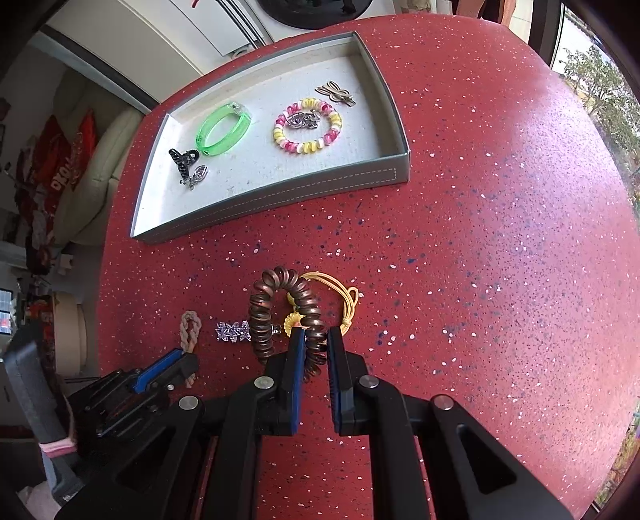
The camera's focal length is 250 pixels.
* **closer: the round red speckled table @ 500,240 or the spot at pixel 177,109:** The round red speckled table @ 500,240
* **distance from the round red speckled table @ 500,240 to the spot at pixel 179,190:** 321 millimeters
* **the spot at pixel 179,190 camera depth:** 249 millimeters
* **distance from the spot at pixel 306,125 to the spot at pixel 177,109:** 227 millimeters
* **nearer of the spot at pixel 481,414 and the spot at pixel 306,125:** The spot at pixel 481,414
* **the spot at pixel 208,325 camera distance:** 204 millimeters
